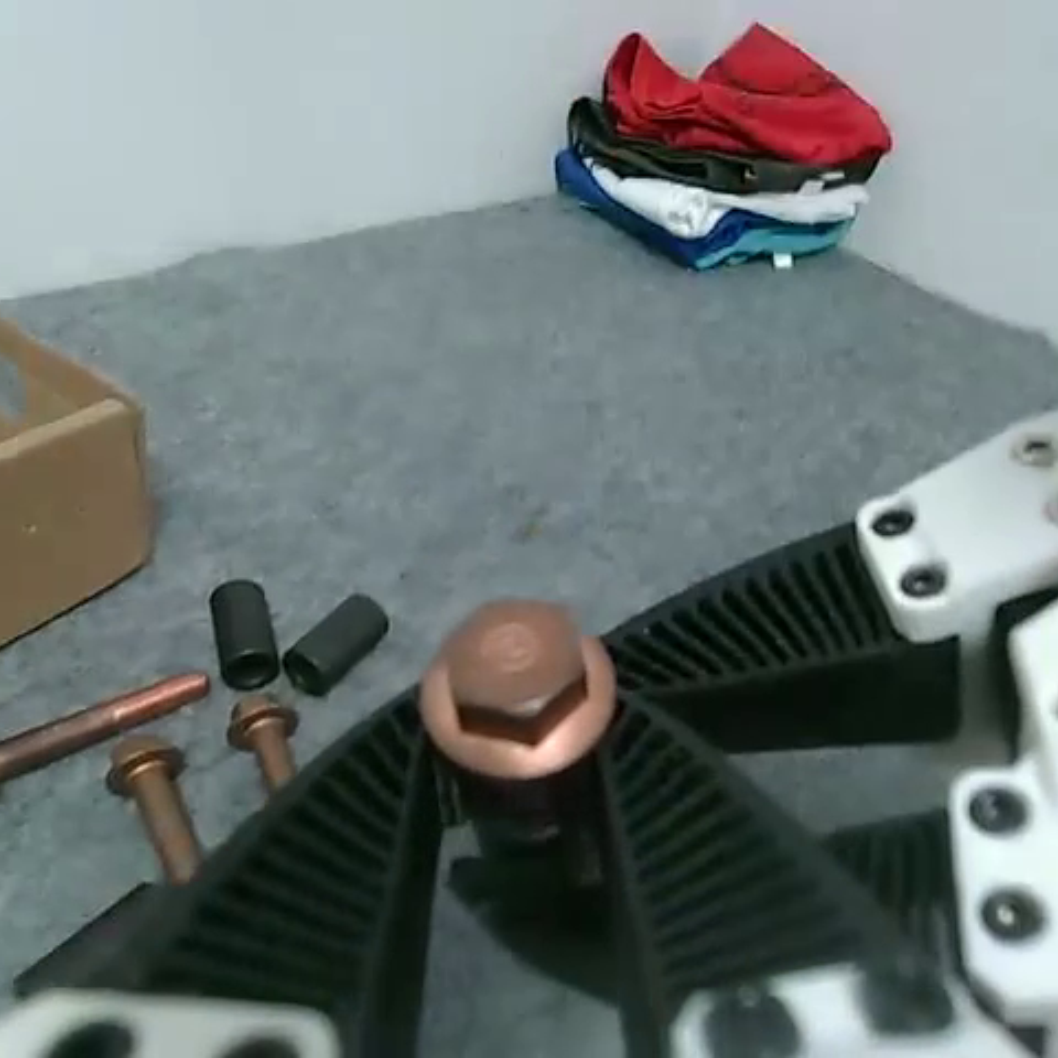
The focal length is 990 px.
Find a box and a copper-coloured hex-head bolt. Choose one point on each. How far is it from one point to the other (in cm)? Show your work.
Box: pixel (12, 452), depth ≈ 28.0 cm
Copper-coloured hex-head bolt: pixel (261, 721), depth ≈ 29.2 cm
Difference across the image ≈ 10.2 cm
Depth difference = 29.2 - 28.0 = 1.2 cm
Distance = sqrt(difference across the image^2 + depth difference^2) = sqrt(10.2^2 + 1.2^2) = 10.3 cm
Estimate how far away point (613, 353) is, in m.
0.54
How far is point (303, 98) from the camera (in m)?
0.53
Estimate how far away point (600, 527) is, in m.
0.41
